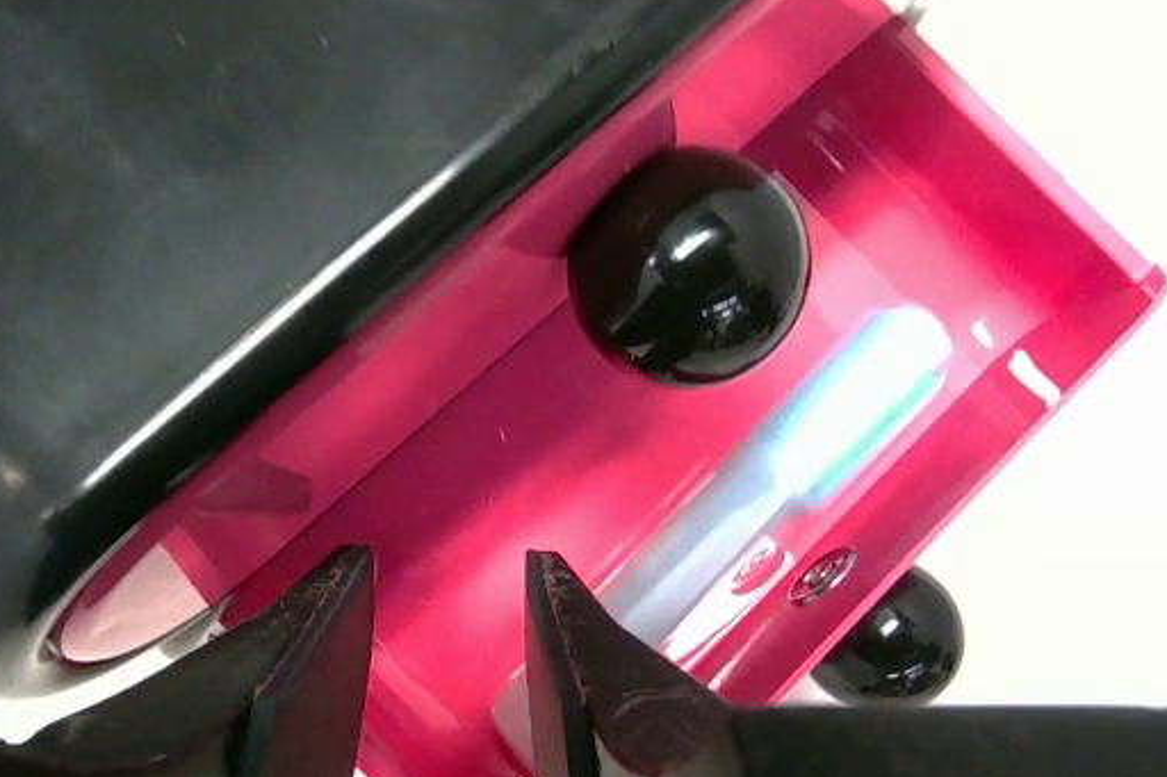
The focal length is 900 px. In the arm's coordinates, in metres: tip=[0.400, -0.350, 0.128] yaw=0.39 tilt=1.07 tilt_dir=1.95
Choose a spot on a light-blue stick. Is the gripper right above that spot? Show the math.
Light-blue stick: at (826, 463)
Spot straight below the gripper: (452, 583)
Offset right in the picture ≈ 0.073 m
Offset up in the picture ≈ 0.022 m
Picture right, in the arm's axes = (cos(yaw), sin(yaw)) = (cos(0.39), sin(0.39)) = (0.925, 0.380)
Picture up, in the arm's axes = (-sin(yaw), cos(yaw)) = (-0.380, 0.925)
Move = offset right × picture right + offset up × picture up = 0.073 × (0.925, 0.380) + 0.022 × (-0.380, 0.925) = (0.059, 0.048) m
Target = tip + move = (0.400, -0.350) + (0.059, 0.048) = (0.459, -0.302) m
Distance to move = √(0.059² + 0.048²) = 0.076 m
Lined up (within 0.02 m)? 0.076 ≥ 0.02, so no
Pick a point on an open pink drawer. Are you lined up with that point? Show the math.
Open pink drawer: at (951, 167)
Spot straight below the gripper: (452, 583)
Offset right in the picture ≈ 0.102 m
Offset up in the picture ≈ 0.082 m
Picture right, in the arm's axes = (cos(yaw), sin(yaw)) = (cos(0.39), sin(0.39)) = (0.925, 0.380)
Picture up, in the arm's axes = (-sin(yaw), cos(yaw)) = (-0.380, 0.925)
Move = offset right × picture right + offset up × picture up = 0.102 × (0.925, 0.380) + 0.082 × (-0.380, 0.925) = (0.063, 0.115) m
Target = tip + move = (0.400, -0.350) + (0.063, 0.115) = (0.463, -0.235) m
Distance to move = √(0.063² + 0.115²) = 0.131 m
Lined up (within 0.02 m)? 0.131 ≥ 0.02, so no
